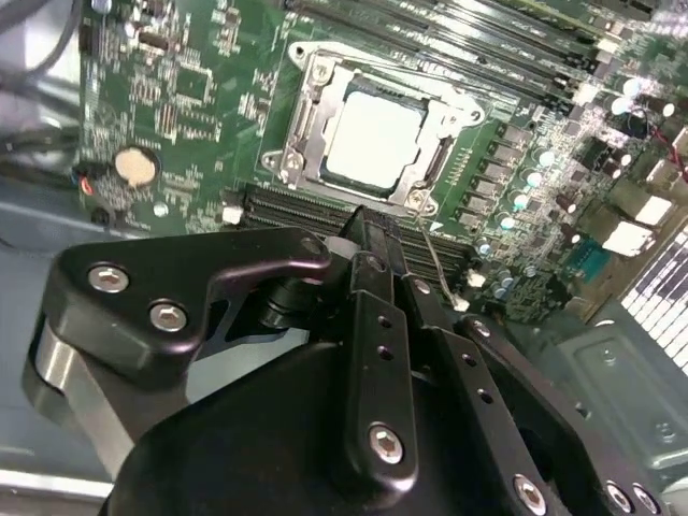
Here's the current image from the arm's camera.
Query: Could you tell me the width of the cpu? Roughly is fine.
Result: 45 millimeters
